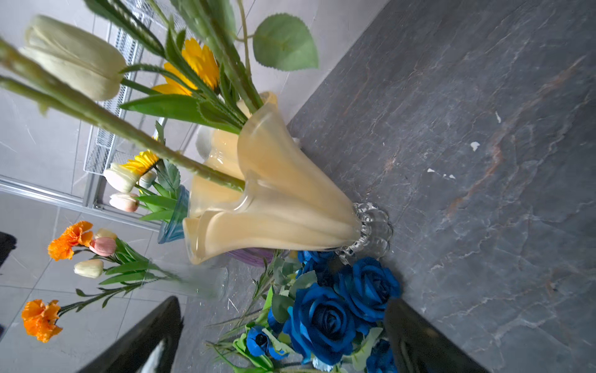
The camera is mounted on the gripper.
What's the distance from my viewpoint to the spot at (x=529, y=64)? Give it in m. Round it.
roughly 0.22 m

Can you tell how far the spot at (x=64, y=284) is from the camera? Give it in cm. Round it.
roughly 67 cm

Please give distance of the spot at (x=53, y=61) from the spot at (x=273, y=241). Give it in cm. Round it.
roughly 18 cm

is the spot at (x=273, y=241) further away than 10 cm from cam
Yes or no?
yes

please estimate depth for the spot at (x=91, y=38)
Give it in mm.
roughly 121 mm

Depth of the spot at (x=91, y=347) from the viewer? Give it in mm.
roughly 632 mm

